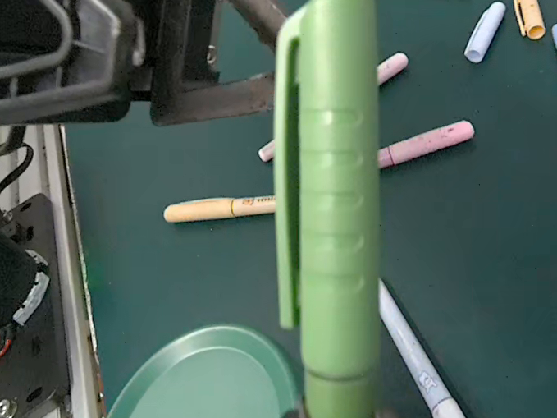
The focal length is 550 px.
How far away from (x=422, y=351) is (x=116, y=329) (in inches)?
8.33

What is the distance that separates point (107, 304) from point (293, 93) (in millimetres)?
354

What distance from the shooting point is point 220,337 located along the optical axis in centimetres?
22.6

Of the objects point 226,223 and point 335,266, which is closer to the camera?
point 335,266

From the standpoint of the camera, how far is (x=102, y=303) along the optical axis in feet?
1.386

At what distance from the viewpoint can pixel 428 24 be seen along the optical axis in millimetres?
453

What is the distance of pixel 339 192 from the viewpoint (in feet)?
0.280

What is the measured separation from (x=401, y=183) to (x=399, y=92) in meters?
0.086

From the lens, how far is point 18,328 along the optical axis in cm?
43.0

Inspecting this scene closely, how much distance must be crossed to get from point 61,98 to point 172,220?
323 mm

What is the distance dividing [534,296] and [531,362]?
0.110 ft

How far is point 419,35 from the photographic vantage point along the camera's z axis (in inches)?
17.73

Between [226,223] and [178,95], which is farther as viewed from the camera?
[226,223]

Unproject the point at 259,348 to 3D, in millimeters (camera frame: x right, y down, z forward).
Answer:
(-5, 46, 215)

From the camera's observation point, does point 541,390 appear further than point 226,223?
No

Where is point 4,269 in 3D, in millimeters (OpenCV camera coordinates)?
(-184, 35, 413)

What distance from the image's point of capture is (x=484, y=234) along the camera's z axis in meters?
0.325

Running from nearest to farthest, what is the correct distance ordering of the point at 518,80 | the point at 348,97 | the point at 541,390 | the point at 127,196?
1. the point at 348,97
2. the point at 541,390
3. the point at 518,80
4. the point at 127,196

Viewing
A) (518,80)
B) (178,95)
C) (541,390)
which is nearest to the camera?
(178,95)

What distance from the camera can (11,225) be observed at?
494 mm

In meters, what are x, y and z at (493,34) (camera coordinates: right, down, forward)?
(0.172, -0.130, 0.410)

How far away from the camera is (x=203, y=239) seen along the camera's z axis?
1.372 feet

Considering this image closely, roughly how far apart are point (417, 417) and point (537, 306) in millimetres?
82
